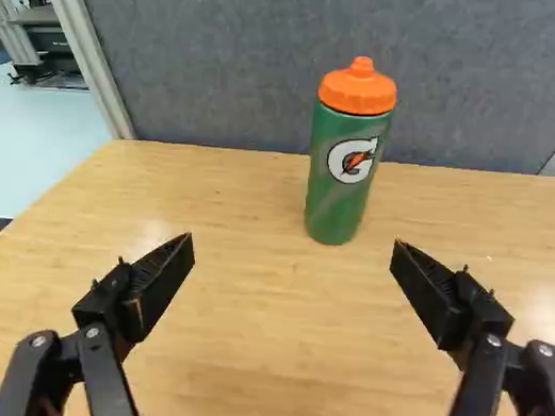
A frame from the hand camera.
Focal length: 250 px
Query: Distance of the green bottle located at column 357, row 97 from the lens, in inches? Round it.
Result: about 8 in
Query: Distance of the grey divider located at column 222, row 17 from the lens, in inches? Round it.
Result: about 15 in
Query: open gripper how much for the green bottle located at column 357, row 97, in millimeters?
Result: about 69 mm
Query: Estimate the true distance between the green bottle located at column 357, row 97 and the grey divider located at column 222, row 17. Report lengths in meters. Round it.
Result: about 0.30 m
